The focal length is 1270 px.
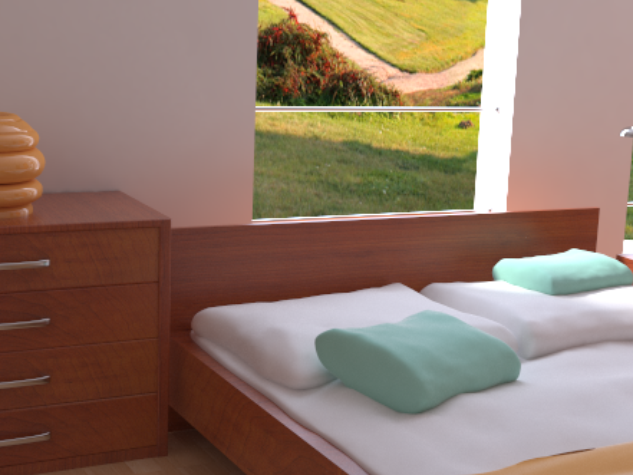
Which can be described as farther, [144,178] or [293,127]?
[293,127]

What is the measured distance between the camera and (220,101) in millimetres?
3626

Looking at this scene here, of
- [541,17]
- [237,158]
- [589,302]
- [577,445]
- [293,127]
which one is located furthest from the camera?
[293,127]

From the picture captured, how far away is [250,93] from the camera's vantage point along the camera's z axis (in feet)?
12.0

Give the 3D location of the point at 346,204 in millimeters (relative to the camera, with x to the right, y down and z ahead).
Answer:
(149, -160, 6211)

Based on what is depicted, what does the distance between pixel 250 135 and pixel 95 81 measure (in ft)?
1.54

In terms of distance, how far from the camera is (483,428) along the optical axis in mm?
2692

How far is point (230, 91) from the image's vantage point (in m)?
3.63

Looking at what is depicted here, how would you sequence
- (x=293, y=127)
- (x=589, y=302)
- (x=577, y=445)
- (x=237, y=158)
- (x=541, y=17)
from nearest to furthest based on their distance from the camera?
1. (x=577, y=445)
2. (x=589, y=302)
3. (x=237, y=158)
4. (x=541, y=17)
5. (x=293, y=127)

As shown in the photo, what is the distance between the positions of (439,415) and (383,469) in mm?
296

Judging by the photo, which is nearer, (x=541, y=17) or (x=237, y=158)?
(x=237, y=158)

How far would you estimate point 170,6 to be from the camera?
138 inches

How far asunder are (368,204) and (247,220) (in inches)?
101

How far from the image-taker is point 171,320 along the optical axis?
3419 millimetres

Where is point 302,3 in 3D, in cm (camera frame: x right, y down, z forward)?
(-6, -108, 593)

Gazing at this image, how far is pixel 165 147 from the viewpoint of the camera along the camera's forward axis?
141 inches

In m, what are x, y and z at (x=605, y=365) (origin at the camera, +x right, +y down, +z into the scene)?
(0.73, 0.32, 3.17)

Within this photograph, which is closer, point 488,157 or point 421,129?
point 488,157

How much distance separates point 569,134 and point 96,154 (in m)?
1.58

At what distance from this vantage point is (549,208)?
13.8 ft

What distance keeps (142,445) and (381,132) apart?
3177 mm

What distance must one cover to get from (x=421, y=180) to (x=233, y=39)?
9.21 ft

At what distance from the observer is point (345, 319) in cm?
321
